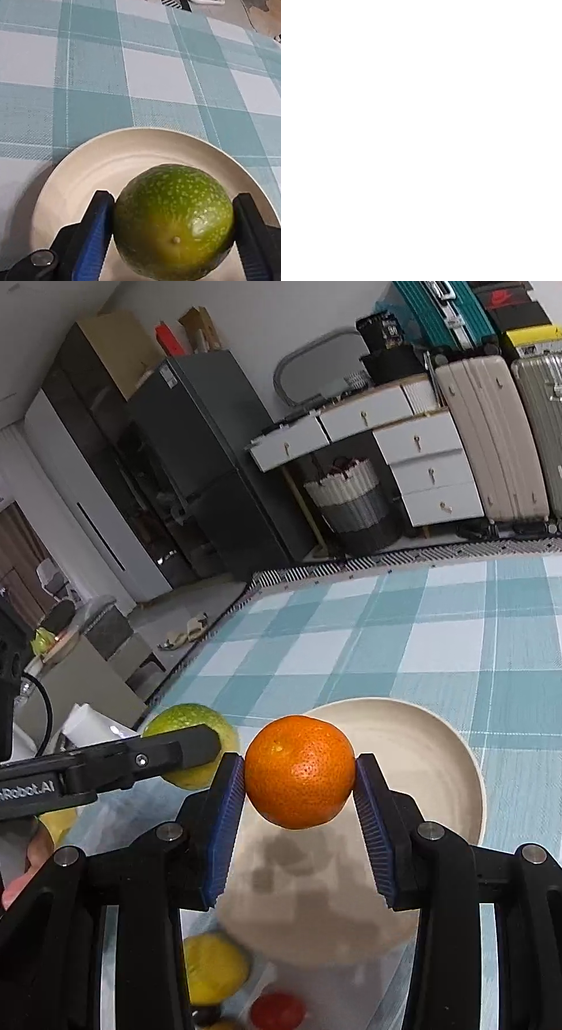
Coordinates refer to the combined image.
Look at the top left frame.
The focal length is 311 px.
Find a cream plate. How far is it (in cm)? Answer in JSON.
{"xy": [79, 186], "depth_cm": 21.0}
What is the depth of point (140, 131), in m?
0.243
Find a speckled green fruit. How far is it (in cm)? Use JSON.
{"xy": [173, 224], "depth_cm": 9.6}
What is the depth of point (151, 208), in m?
0.100
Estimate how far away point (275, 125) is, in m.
0.375
